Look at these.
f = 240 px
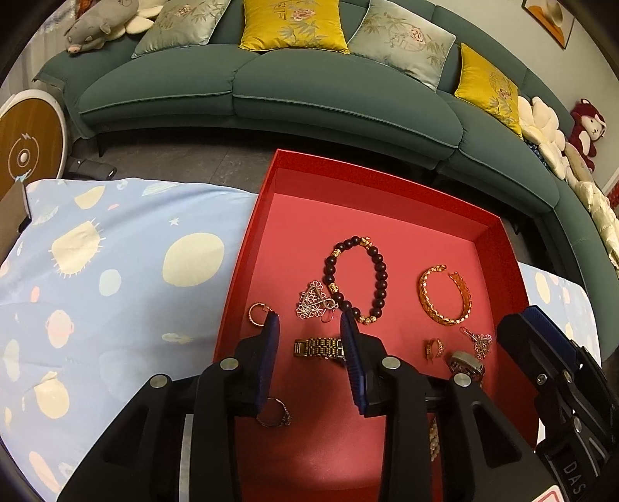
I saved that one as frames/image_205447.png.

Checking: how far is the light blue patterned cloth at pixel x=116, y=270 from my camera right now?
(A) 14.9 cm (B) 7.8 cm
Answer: A
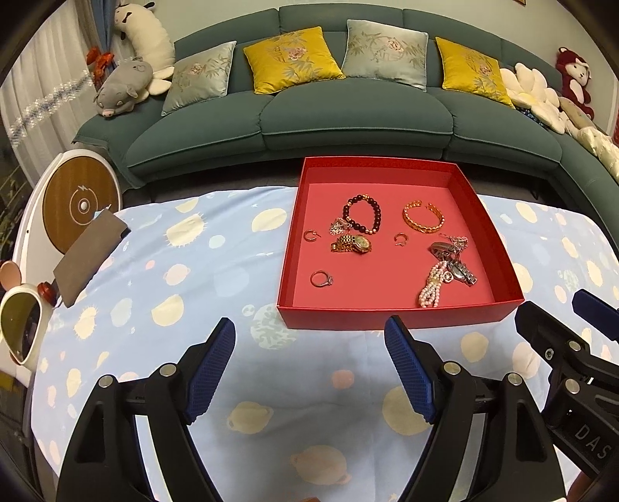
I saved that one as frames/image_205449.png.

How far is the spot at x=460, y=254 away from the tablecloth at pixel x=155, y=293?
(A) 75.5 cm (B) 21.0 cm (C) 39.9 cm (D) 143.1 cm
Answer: C
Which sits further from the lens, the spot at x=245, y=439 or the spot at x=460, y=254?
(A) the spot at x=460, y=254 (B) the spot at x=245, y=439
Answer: A
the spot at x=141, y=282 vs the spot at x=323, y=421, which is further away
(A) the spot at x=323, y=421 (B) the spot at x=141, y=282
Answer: B
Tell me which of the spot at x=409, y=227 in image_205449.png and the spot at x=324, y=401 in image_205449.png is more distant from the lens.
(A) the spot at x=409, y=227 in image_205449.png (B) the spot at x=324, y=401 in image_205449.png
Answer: A
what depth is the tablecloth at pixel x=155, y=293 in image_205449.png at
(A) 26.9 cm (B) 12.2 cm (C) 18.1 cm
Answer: A
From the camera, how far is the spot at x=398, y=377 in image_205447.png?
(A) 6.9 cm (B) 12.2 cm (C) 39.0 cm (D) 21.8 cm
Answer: A
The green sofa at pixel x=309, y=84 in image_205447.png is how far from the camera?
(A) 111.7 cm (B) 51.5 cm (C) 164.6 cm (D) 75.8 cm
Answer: B
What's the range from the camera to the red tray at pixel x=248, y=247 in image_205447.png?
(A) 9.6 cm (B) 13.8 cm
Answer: B
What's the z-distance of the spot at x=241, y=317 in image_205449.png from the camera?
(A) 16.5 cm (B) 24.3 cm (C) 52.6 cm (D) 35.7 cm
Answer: B
